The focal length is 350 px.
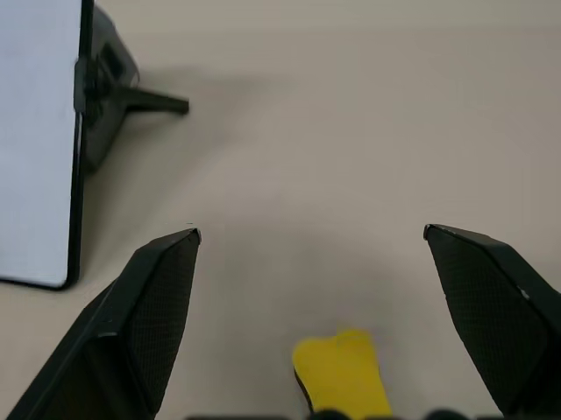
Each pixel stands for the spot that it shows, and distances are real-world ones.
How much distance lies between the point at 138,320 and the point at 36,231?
19.3 cm

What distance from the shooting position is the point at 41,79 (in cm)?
20.7

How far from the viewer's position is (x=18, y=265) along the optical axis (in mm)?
213

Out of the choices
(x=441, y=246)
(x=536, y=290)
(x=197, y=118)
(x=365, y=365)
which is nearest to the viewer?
(x=536, y=290)

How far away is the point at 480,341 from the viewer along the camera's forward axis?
0.252 ft

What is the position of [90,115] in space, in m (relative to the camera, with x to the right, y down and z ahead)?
(-0.114, -0.058, 0.211)

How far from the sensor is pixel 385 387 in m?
0.16

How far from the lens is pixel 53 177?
210mm

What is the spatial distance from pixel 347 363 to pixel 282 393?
35 millimetres

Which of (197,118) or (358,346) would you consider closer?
(358,346)

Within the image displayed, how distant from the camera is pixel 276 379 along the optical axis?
6.57 inches

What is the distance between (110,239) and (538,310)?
0.23m

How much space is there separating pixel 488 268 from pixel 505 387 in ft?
0.08

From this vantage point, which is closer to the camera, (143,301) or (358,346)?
(143,301)

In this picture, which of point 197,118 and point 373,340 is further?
point 197,118

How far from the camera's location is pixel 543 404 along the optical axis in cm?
6.1

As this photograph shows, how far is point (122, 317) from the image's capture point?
60 millimetres

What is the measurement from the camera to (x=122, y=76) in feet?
0.85

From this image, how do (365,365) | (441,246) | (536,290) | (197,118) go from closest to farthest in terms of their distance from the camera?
(536,290), (441,246), (365,365), (197,118)

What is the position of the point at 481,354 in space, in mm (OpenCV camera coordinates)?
(46, 33, 77)

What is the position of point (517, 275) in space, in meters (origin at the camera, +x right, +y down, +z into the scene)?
(0.048, 0.013, 0.068)

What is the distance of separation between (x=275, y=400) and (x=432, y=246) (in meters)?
0.11
